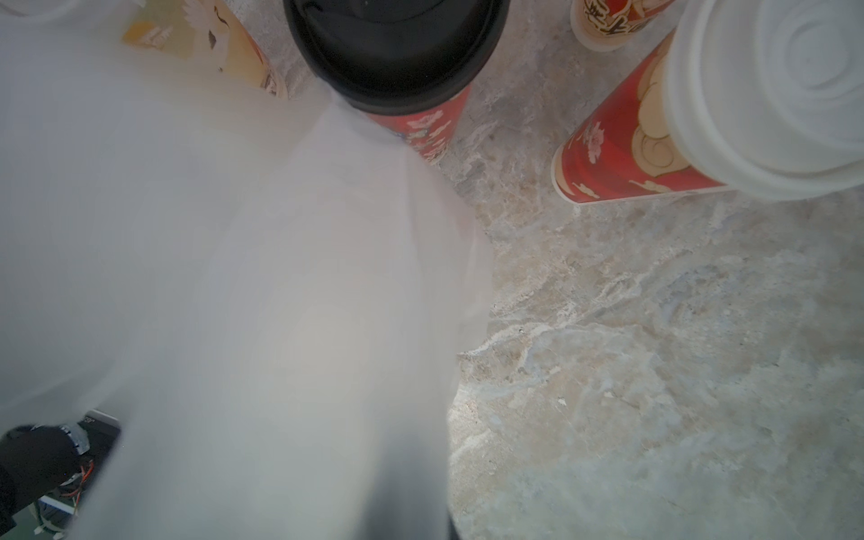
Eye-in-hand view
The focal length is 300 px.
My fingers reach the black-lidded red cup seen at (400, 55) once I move 1 centimetre left, 10 centimetres up and 7 centimetres forward.
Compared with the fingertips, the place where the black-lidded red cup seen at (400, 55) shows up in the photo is higher.
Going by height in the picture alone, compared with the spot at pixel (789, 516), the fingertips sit higher.
